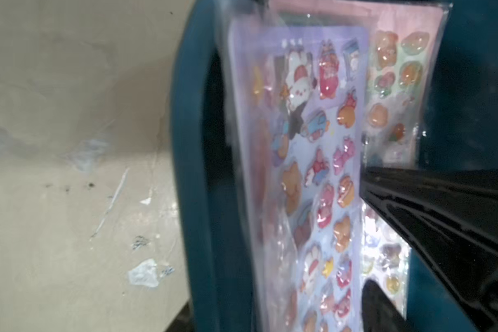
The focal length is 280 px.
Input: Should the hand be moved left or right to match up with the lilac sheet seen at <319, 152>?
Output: That's right.
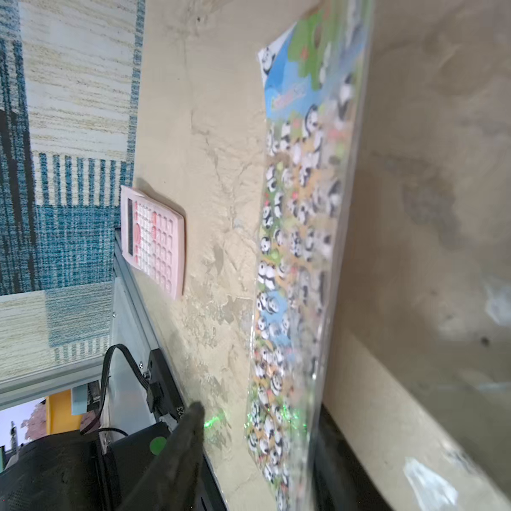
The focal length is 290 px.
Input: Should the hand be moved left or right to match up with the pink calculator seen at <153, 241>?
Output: That's left.
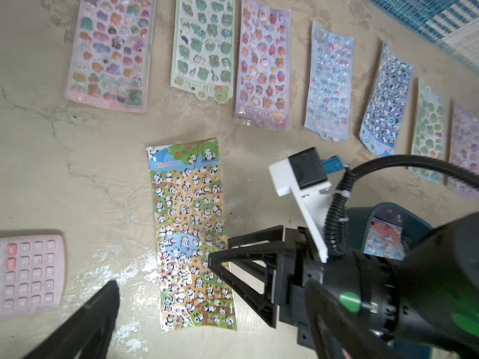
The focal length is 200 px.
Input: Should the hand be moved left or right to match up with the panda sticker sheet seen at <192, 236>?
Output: That's left.
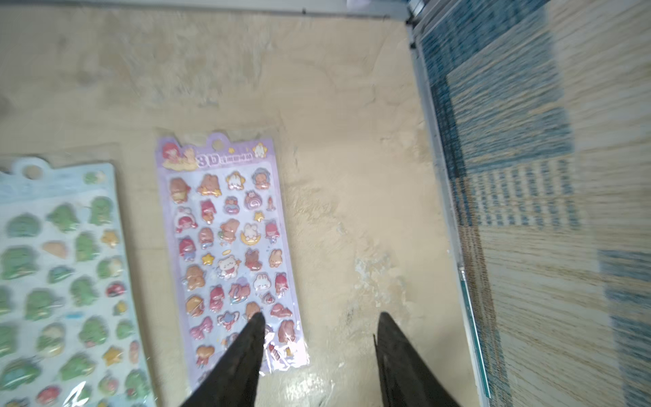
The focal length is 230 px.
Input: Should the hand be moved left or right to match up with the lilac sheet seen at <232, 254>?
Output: That's left.
